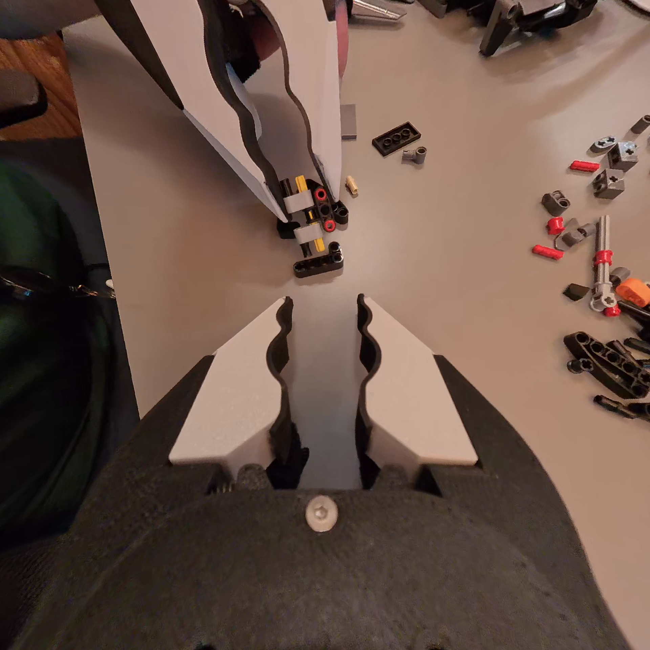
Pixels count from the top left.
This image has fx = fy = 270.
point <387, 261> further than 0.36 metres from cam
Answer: Nope.
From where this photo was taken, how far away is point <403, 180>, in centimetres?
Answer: 18.9
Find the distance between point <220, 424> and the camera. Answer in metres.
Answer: 0.069
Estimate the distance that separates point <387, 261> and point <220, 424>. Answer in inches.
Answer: 5.4
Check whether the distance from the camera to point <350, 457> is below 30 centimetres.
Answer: Yep.
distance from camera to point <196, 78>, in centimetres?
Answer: 11.4
